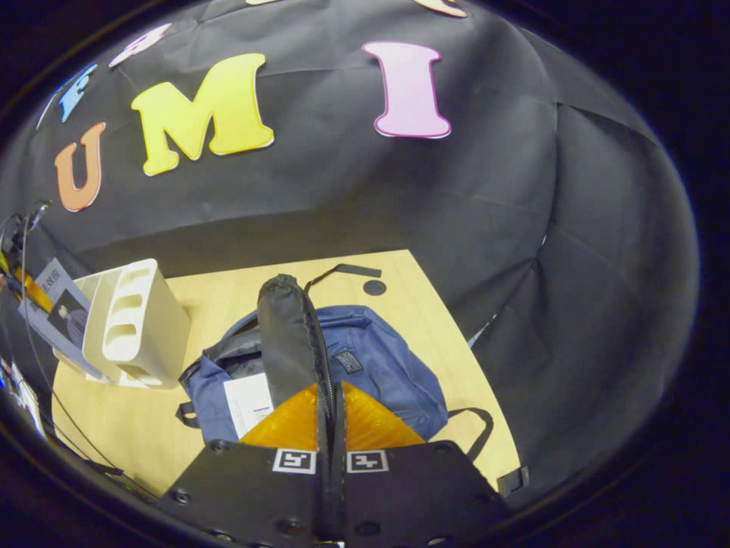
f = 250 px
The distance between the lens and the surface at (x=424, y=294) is 59 cm.
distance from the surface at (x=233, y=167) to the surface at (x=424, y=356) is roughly 61 cm
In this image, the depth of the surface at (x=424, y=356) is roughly 45 cm.
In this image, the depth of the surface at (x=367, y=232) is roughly 65 cm.
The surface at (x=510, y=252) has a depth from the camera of 68 cm.
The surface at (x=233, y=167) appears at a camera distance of 47 cm.
